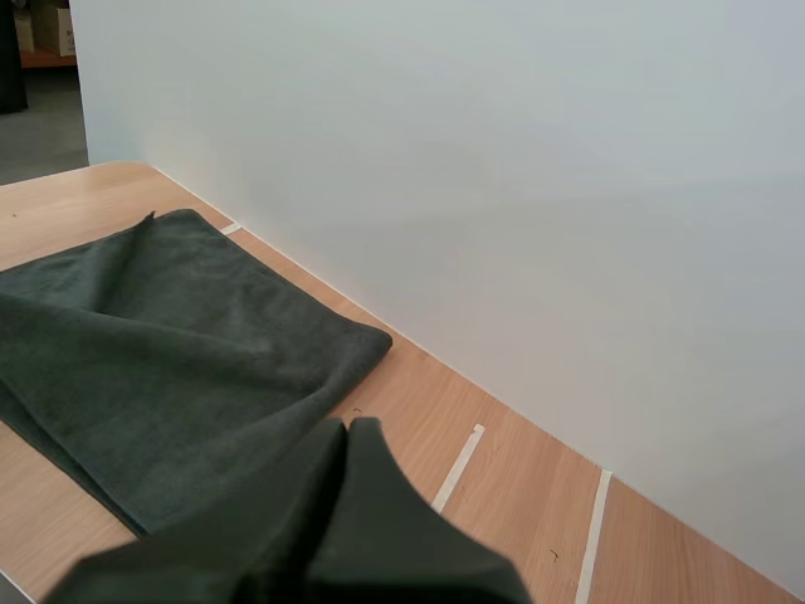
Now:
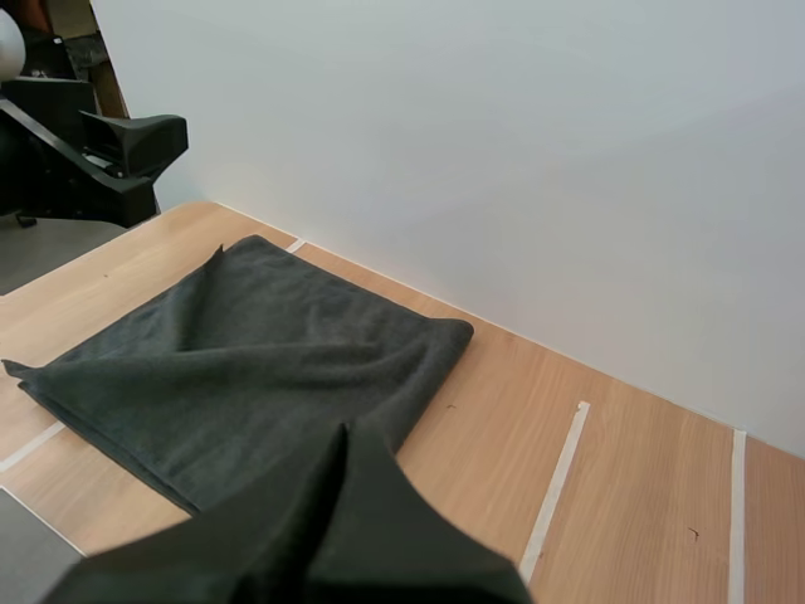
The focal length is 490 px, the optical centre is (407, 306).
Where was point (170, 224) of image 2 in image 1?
[98, 178]
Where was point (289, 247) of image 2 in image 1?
[224, 228]
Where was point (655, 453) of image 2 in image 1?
[534, 480]
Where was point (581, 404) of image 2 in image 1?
[477, 427]
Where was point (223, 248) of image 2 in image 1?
[154, 215]
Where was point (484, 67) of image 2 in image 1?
[451, 106]
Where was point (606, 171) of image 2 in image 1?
[537, 223]
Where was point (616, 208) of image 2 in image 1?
[540, 257]
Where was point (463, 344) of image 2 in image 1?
[382, 353]
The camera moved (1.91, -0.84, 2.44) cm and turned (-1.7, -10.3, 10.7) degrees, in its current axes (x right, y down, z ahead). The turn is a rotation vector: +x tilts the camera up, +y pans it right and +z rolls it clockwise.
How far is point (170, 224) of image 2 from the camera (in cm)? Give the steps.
In image 1: (98, 178)
Lens distortion: small
Without the rotation = (98, 178) rotated by (1.7, 10.3, -10.7) degrees = (190, 222)
Parallax in x = 190 - 170 = 20 px
Pixels from centre = 190 - 407 = -217 px
Depth = (focal length * move right - pixels from centre * move ahead) / parallax = (490 * 1.91 - (-217) * 2.44) / 20 = (935.9 - (-529.48)) / 20 = 1465.38 / 20 = 73.3 cm
